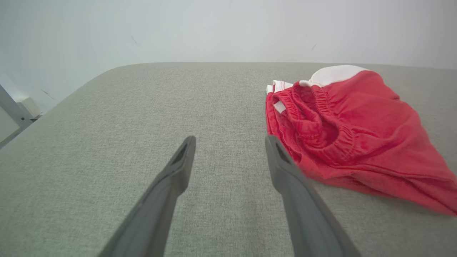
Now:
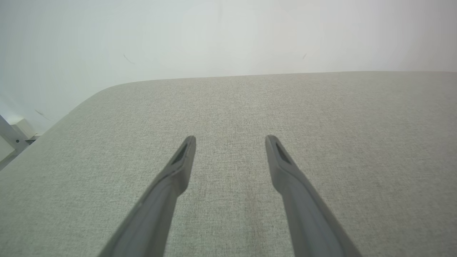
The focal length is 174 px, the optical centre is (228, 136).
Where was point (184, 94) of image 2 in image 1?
[193, 76]
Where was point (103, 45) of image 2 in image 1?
[110, 25]
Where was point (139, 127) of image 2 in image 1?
[148, 104]
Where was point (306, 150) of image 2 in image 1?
hidden
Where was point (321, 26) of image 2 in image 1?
[334, 16]
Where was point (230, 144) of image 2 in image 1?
[239, 124]
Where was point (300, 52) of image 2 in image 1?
[310, 42]
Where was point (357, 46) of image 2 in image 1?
[368, 39]
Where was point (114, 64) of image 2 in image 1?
[121, 45]
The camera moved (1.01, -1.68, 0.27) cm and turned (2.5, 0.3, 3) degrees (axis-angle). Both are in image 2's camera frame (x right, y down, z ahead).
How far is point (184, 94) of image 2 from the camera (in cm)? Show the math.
Match in image 1: (193, 76)
Lens distortion: small
Corrected for the turn = (193, 76) rotated by (-2.5, -0.3, -3) degrees = (190, 86)
Disparity in y = 86 - 94 = -8 px, too small to triangulate
Depth: about 34.4 cm
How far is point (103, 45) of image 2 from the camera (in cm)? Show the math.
Match in image 1: (110, 25)
Lens distortion: too large to triangulate
Depth: about 54.4 cm
